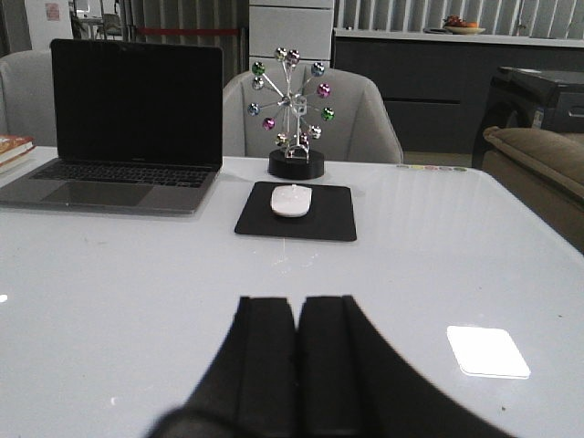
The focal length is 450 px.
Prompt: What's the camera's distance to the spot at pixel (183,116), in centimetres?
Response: About 79.4 cm

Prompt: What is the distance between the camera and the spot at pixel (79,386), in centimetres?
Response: About 34.2 cm

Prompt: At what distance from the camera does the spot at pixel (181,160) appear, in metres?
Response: About 0.812 m

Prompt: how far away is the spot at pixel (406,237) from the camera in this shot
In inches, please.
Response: About 23.4 in

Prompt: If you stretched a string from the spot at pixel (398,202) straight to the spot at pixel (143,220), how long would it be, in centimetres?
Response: About 38.2 cm

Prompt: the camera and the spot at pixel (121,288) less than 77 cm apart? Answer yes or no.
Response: Yes

